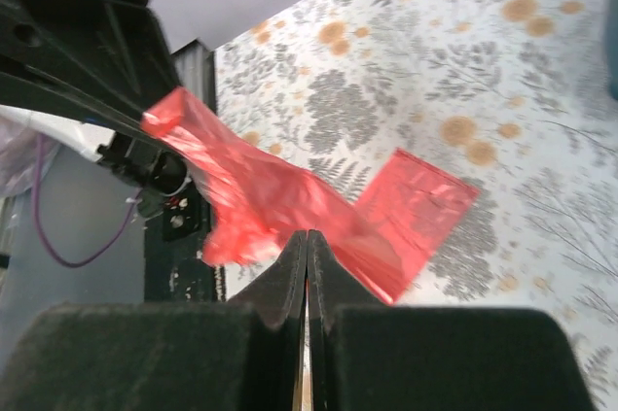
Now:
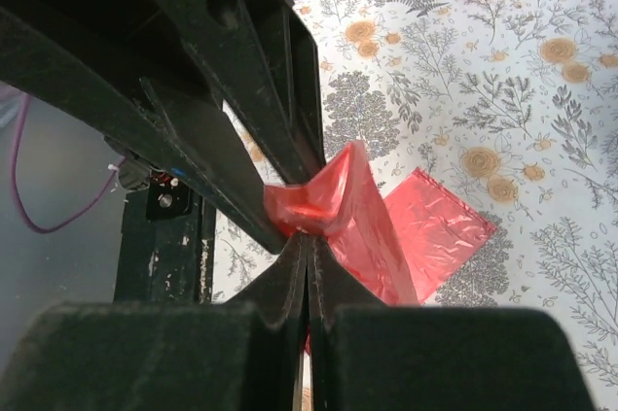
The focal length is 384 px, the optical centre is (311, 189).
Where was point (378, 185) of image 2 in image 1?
[363, 171]
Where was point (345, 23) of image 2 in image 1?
[318, 28]
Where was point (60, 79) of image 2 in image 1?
moved
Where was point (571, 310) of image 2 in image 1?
[562, 256]
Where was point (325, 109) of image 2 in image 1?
[307, 110]
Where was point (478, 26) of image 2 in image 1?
[440, 3]
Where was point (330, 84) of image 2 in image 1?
[309, 86]
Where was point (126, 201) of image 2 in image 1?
[145, 228]
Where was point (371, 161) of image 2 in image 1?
[354, 150]
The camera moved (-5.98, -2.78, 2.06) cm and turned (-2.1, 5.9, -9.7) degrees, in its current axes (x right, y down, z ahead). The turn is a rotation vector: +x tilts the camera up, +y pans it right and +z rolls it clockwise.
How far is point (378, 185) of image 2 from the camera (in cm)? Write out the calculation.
Same point in image 1: (363, 171)
Lens distortion: small
Without the rotation = (363, 171) rotated by (2.1, -5.9, 9.7) degrees = (327, 163)
Disparity in x = 327 - 378 = -51 px
Pixels from centre = 327 - 311 = 16 px
Depth = (focal length · move right - pixels from centre · move ahead) / disparity = (384 · (-5.98) - 16 · 2.06) / (-51) = (-2296.32 - 32.96) / (-51) = -2329.28 / (-51) = 45.7 cm
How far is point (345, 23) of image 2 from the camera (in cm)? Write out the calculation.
Same point in image 1: (318, 28)
Lens distortion: small
Without the rotation = (318, 28) rotated by (2.1, -5.9, 9.7) degrees = (307, 11)
Disparity in x = 307 - 345 = -38 px
Pixels from centre = 307 - 311 = -4 px
Depth = (focal length · move right - pixels from centre · move ahead) / disparity = (384 · (-5.98) - (-4) · 2.06) / (-38) = (-2296.32 - (-8.24)) / (-38) = -2288.08 / (-38) = 60.2 cm
